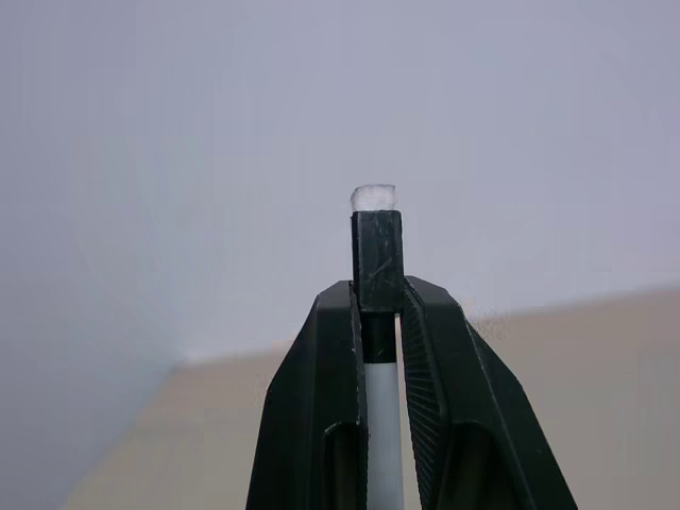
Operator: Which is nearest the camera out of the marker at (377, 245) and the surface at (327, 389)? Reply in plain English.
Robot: The surface at (327, 389) is the nearer one.
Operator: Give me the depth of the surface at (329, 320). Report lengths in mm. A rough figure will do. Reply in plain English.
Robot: Around 78 millimeters.
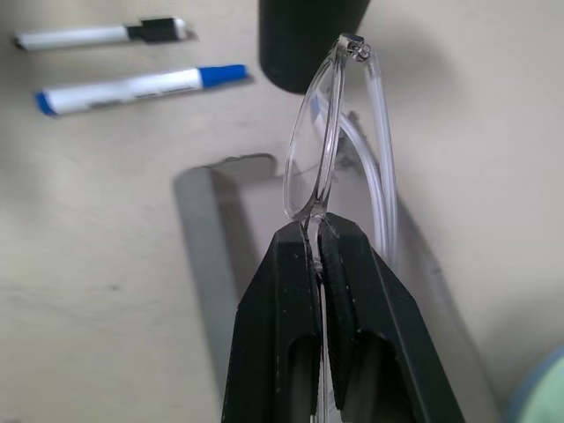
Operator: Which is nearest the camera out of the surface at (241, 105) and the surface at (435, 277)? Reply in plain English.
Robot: The surface at (435, 277) is the nearer one.
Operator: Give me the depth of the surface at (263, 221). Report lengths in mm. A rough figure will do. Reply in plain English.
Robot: Around 181 millimeters.
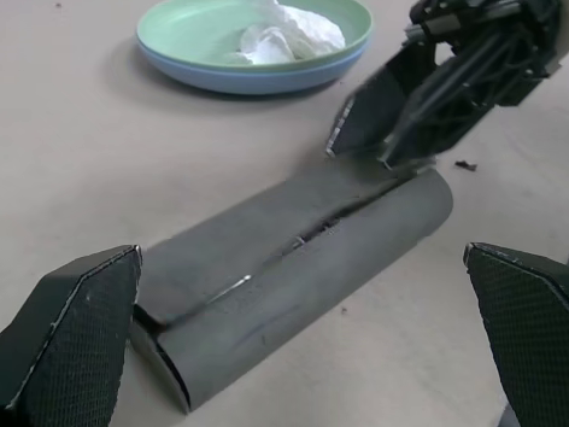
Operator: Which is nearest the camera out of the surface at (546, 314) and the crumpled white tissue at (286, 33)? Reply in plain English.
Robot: The surface at (546, 314) is the nearer one.
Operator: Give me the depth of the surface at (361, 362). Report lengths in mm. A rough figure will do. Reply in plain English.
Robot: Around 175 millimeters.
